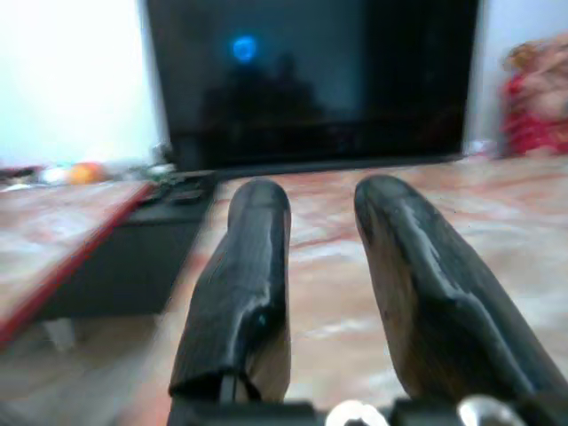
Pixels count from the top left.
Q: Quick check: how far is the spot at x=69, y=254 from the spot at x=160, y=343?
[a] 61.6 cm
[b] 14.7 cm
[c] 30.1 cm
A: [c] 30.1 cm
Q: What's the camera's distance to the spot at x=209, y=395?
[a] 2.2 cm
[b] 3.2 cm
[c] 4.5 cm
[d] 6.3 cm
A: [d] 6.3 cm
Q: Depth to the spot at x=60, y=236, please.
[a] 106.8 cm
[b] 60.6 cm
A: [b] 60.6 cm
